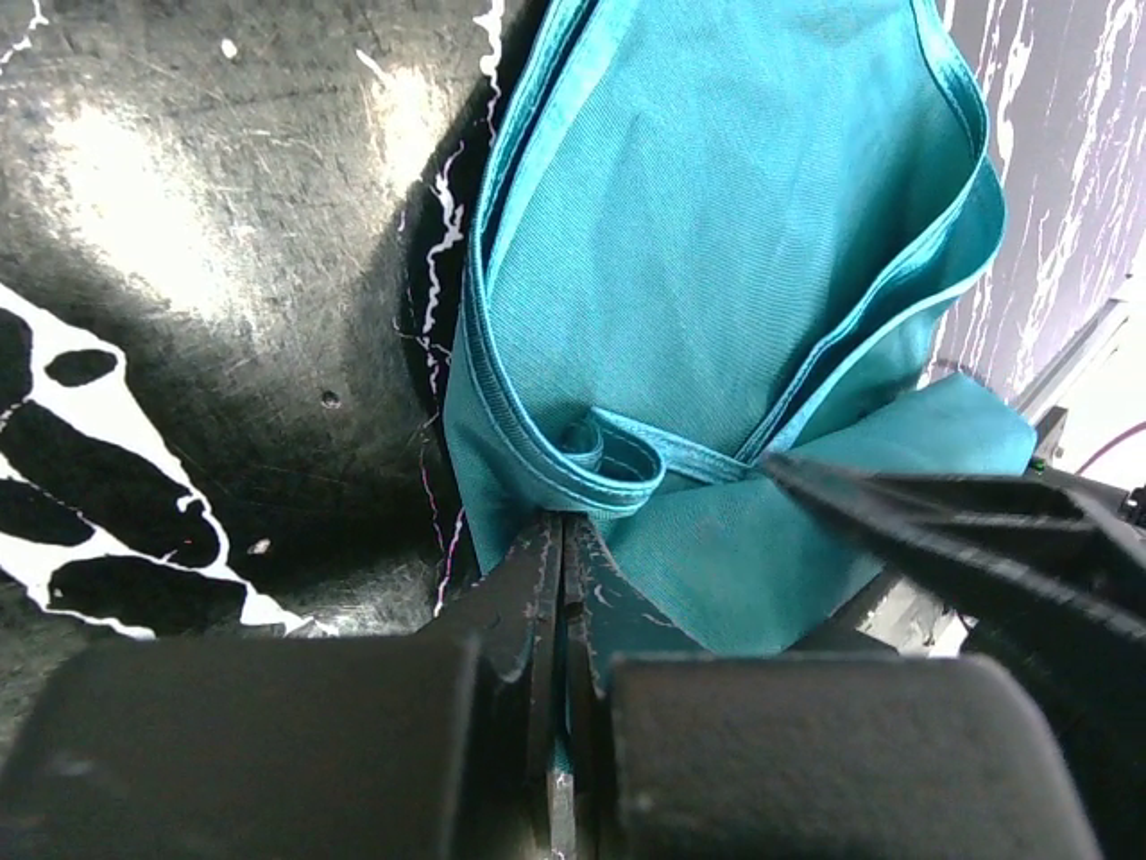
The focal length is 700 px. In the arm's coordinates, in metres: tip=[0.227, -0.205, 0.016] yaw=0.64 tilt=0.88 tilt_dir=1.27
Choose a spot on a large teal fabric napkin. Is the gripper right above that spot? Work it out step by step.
Large teal fabric napkin: at (742, 201)
Where the gripper would land: (539, 512)
Gap right in the image ≈ 0.067 m
Gap up in the image ≈ 0.063 m
Image right, in the arm's axes = (cos(yaw), sin(yaw)) = (cos(0.64), sin(0.64)) = (0.802, 0.597)
Image up, in the arm's axes = (-sin(yaw), cos(yaw)) = (-0.597, 0.802)
Move = gap right × image right + gap up × image up = 0.067 × (0.802, 0.597) + 0.063 × (-0.597, 0.802) = (0.016, 0.091) m
New position = tip + move = (0.227, -0.205) + (0.016, 0.091) = (0.243, -0.114) m
Length of the move = √(0.016² + 0.091²) = 0.092 m
Lined up (within 0.02 m)? 0.092 ≥ 0.02, so no
